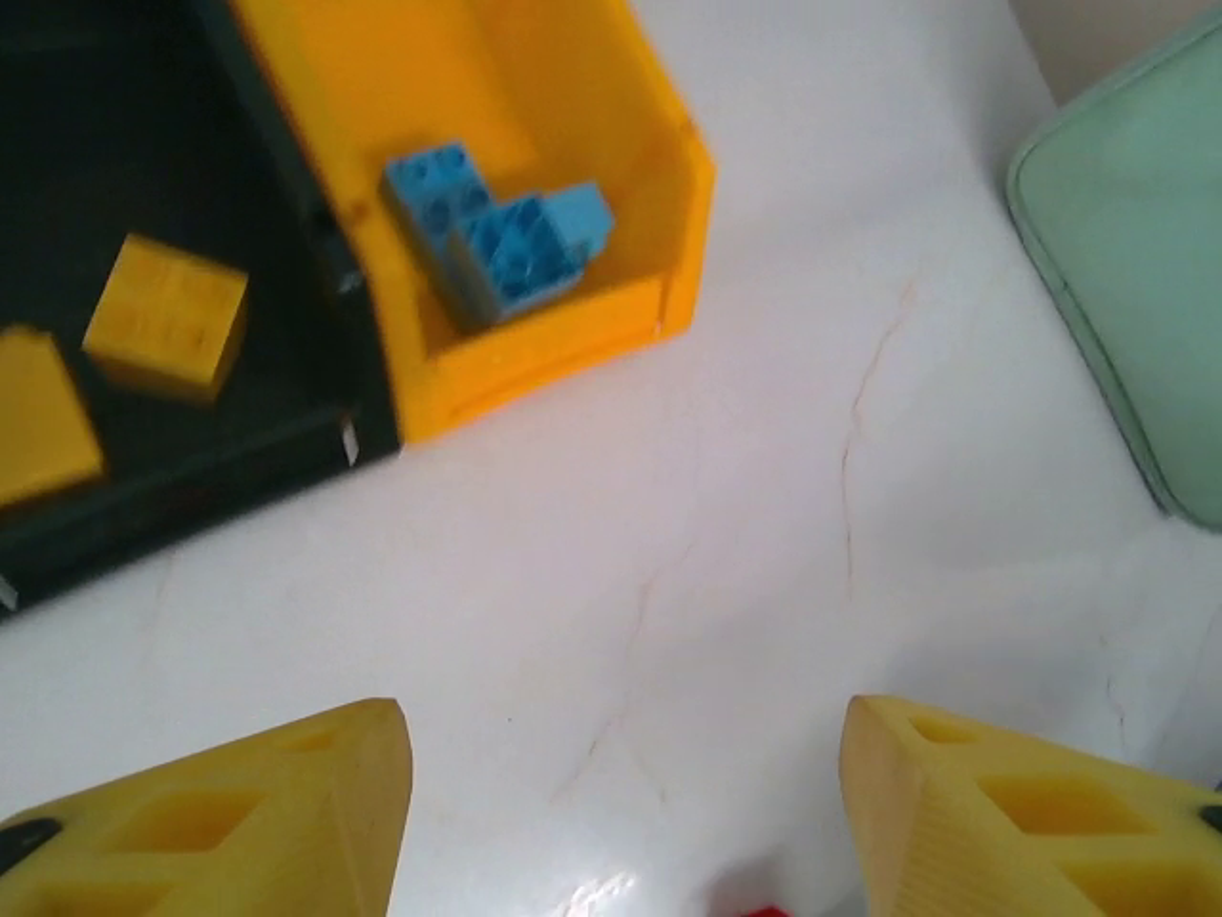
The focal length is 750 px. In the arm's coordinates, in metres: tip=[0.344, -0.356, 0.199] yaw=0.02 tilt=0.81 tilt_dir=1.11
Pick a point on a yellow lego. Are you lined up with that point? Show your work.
Yellow lego: pixel (167, 325)
Spot straight below the gripper: (393, 683)
Gap right in the image ≈ -0.074 m
Gap up in the image ≈ 0.098 m
Image right, in the arm's axes = (cos(yaw), sin(yaw)) = (cos(0.02), sin(0.02)) = (1.000, 0.020)
Image up, in the arm's axes = (-sin(yaw), cos(yaw)) = (-0.020, 1.000)
Move = gap right * image right + gap up * image up = -0.074 * (1.000, 0.020) + 0.098 * (-0.020, 1.000) = (-0.076, 0.097) m
Goal = tip + move = (0.344, -0.356) + (-0.076, 0.097) = (0.268, -0.259) m
Length of the move = sqrt((-0.076)^2 + 0.097^2) = 0.123 m
Lined up (within 0.02 m)? 0.123 >= 0.02, so no
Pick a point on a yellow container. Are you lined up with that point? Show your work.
Yellow container: pixel (554, 90)
Spot straight below the gripper: (393, 683)
Gap right in the image ≈ 0.039 m
Gap up in the image ≈ 0.216 m
Image right, in the arm's axes = (cos(yaw), sin(yaw)) = (cos(0.02), sin(0.02)) = (1.000, 0.020)
Image up, in the arm's axes = (-sin(yaw), cos(yaw)) = (-0.020, 1.000)
Move = gap right * image right + gap up * image up = 0.039 * (1.000, 0.020) + 0.216 * (-0.020, 1.000) = (0.035, 0.217) m
Goal = tip + move = (0.344, -0.356) + (0.035, 0.217) = (0.379, -0.139) m
Length of the move = sqrt(0.035^2 + 0.217^2) = 0.220 m
Lined up (within 0.02 m)? 0.220 >= 0.02, so no
